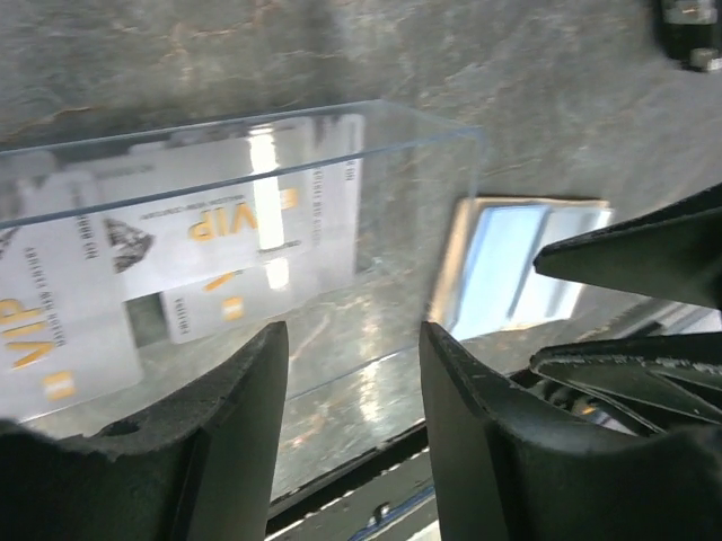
- Now find how far the spot at pixel [564, 104] is from the spot at pixel [372, 452]. I need it in centimeters. Round it. Answer in JSON.
- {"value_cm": 27}
- What is the depth value of the spot at pixel [207, 256]? I need it in centimeters. Round it. Answer in JSON.
- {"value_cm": 20}
- closer one? the spot at pixel [564, 104] / the spot at pixel [369, 61]
Answer in JSON.
- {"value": "spot at pixel [369, 61]"}
- Distance of the spot at pixel [112, 262] from the lens? I need it in centimeters. Round it. Answer in JSON.
- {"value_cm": 16}
- dist the spot at pixel [369, 61] to the spot at pixel [207, 256]? I need it in centimeters. Round it. Answer in JSON.
- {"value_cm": 11}
- In terms of distance to the camera, which is greater: the spot at pixel [32, 76] or the spot at pixel [210, 77]? Answer in JSON.
- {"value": "spot at pixel [210, 77]"}
